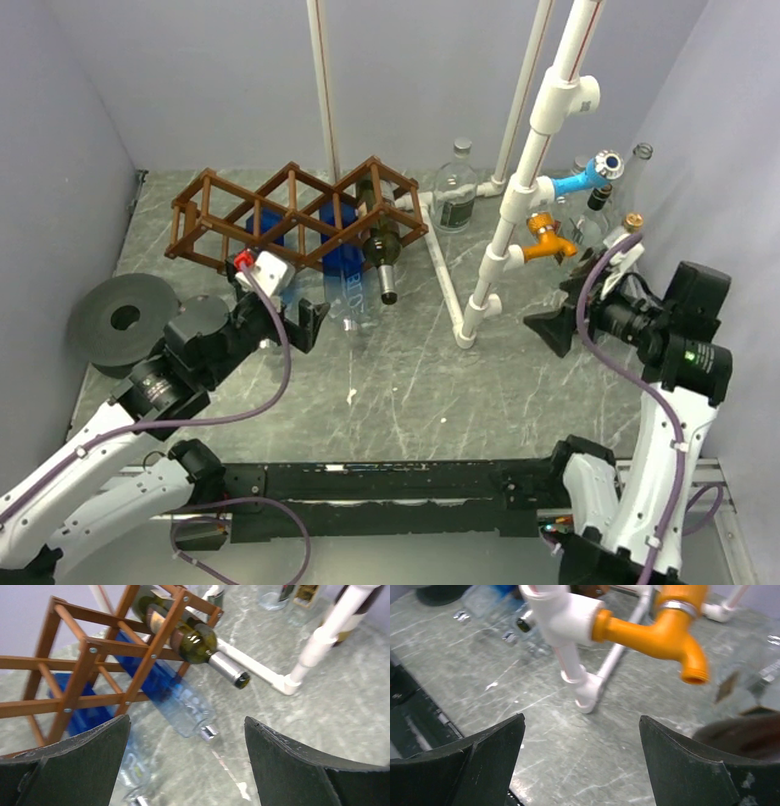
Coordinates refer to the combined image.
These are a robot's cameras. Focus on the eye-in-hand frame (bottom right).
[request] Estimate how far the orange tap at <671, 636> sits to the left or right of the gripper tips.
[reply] Right by 2.7 in
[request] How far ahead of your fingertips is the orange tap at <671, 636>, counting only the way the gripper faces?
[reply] 1.9 in
